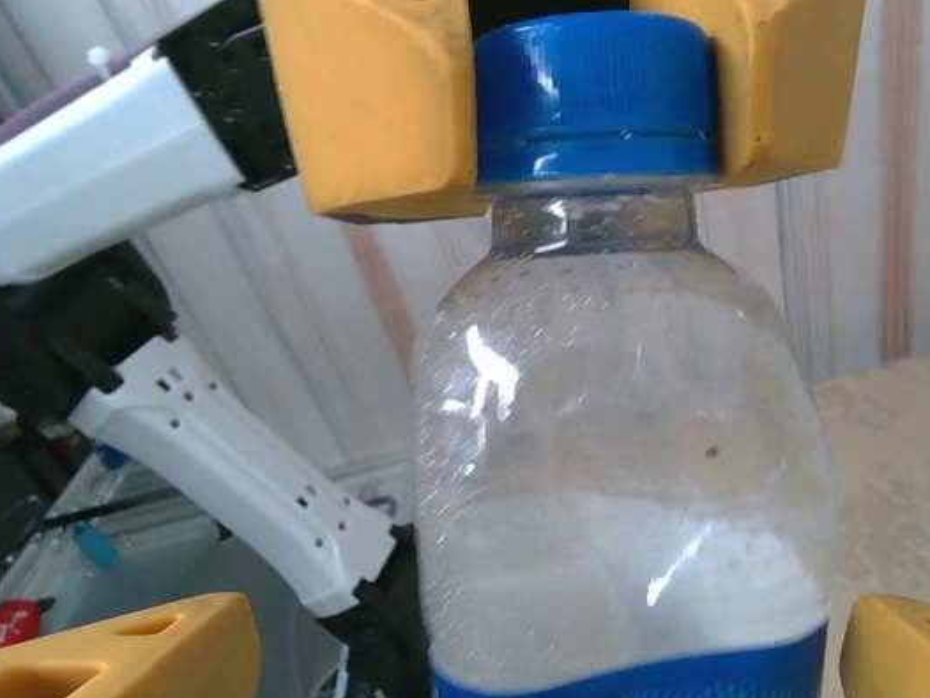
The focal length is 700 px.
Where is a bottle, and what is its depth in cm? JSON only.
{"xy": [628, 499], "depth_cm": 7.7}
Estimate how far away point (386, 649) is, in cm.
44.9
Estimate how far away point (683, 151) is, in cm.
7.5
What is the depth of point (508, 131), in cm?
7.6
